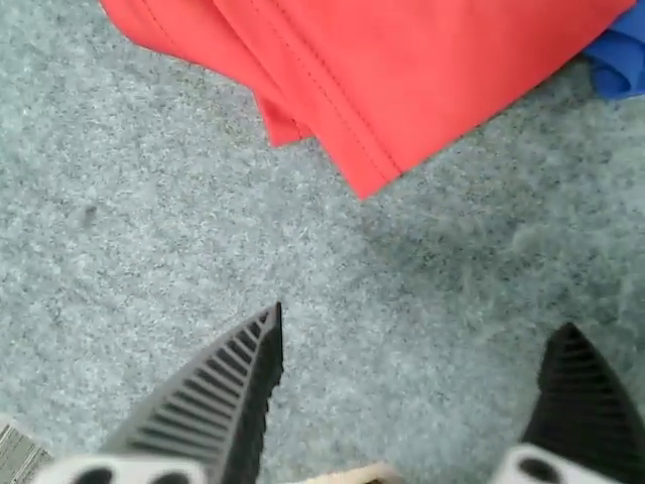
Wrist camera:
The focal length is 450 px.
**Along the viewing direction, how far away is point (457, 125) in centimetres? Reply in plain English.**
Close to 14.1 centimetres.

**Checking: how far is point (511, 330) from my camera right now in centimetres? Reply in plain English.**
I'd say 17.7 centimetres.

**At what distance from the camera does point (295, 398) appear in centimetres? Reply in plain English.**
Estimated at 18.3 centimetres.

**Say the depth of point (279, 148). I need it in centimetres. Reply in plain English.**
Approximately 16.5 centimetres.

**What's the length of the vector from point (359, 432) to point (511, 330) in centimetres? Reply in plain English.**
They're about 7.3 centimetres apart.

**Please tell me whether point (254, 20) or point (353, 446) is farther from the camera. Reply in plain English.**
Point (353, 446) is deeper.

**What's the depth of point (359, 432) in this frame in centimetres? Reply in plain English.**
Its depth is about 18.4 centimetres.

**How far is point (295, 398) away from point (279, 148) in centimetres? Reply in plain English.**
My estimate is 9.8 centimetres.

